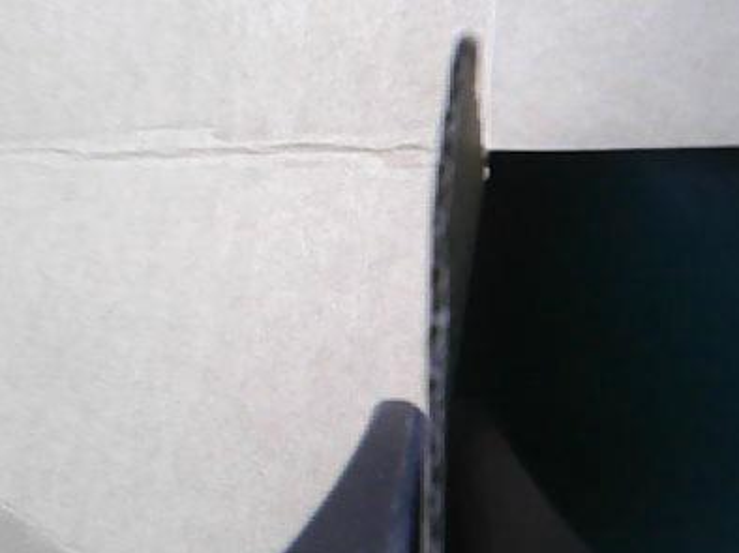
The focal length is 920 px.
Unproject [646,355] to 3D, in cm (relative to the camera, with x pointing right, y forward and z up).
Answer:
(5.1, 16.9, -1.4)

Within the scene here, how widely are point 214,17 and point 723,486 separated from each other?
0.601 ft

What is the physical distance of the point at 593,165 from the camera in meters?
0.176

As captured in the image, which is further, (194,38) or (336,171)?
(194,38)

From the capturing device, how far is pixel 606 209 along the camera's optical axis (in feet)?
0.571

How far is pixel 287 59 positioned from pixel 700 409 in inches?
5.41

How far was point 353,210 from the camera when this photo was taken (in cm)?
22.4

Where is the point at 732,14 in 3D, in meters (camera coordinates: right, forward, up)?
(0.063, 0.157, 0.046)

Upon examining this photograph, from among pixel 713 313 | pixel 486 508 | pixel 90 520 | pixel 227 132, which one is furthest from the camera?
pixel 90 520

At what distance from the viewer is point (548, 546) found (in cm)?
8.5

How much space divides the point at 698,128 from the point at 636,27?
0.023 metres

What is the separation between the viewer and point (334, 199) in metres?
0.229

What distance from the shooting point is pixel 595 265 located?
176 millimetres

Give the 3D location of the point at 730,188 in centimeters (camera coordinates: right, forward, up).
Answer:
(6.3, 15.7, 1.5)

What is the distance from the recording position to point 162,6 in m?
0.281

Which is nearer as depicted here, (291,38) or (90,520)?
(291,38)

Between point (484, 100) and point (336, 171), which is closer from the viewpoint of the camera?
point (484, 100)

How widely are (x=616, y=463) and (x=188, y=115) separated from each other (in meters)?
0.163

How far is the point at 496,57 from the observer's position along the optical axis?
0.193m

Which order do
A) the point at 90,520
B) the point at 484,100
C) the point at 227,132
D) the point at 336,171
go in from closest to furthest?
1. the point at 484,100
2. the point at 336,171
3. the point at 227,132
4. the point at 90,520

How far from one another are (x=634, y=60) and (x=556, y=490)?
85 millimetres

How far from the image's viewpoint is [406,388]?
0.213 metres
